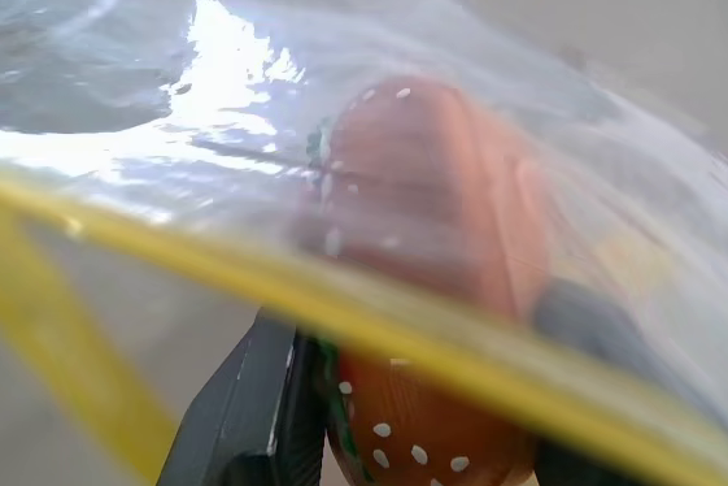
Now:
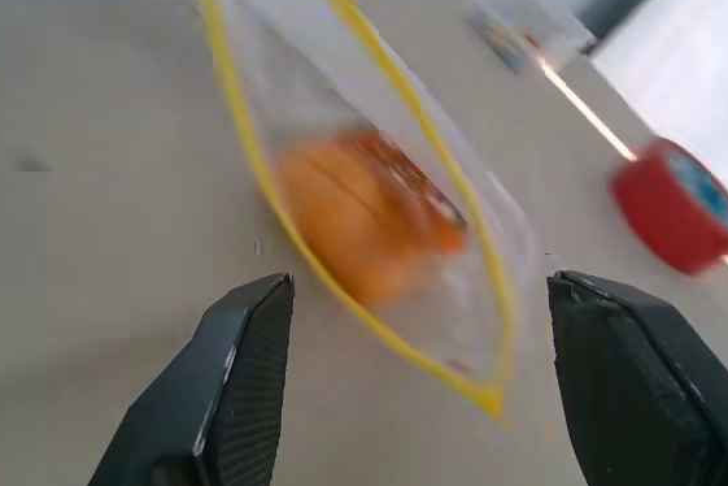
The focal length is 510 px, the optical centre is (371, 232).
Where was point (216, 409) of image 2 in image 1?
on the gripper
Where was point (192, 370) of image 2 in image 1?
on the gripper
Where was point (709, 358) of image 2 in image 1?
on the gripper
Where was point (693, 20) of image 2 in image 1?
out of view
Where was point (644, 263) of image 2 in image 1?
out of view
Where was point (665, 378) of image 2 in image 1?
on the gripper
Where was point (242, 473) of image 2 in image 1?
on the gripper
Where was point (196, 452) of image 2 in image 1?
on the gripper
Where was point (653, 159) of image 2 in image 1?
out of view
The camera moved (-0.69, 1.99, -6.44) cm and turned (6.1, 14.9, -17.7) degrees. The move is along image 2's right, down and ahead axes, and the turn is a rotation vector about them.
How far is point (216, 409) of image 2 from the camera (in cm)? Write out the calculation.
Match in image 1: it moves with the camera, so can't triangulate
Estimated depth ≈ 6.0 cm
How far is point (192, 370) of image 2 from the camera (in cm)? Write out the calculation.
Match in image 1: it moves with the camera, so can't triangulate
Estimated depth ≈ 6.5 cm
